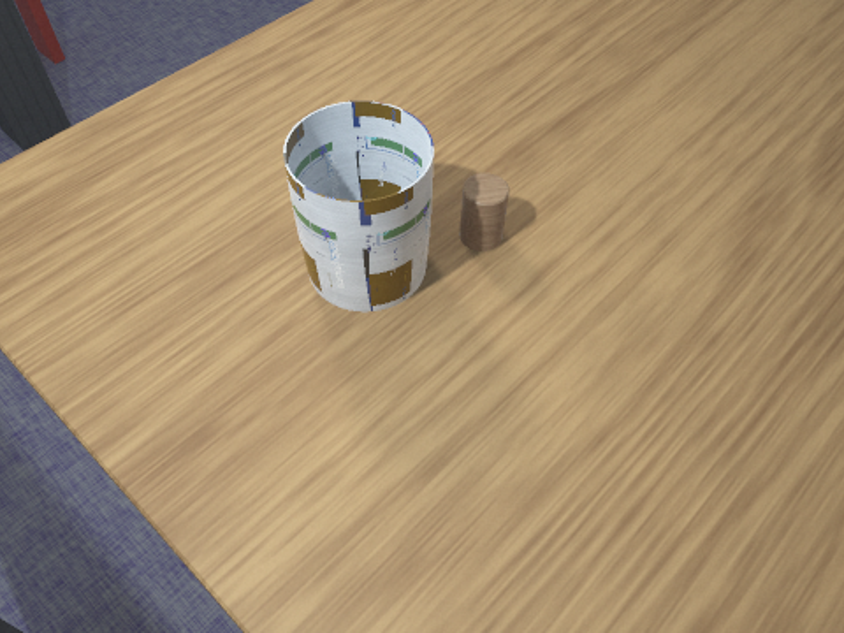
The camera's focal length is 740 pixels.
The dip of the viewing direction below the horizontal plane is 54°.
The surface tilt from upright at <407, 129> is 0°.
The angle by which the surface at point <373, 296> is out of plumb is 3°.
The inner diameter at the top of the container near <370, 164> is 9.2 cm.
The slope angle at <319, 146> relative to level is 90°.
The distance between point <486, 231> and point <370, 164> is 9.8 cm.
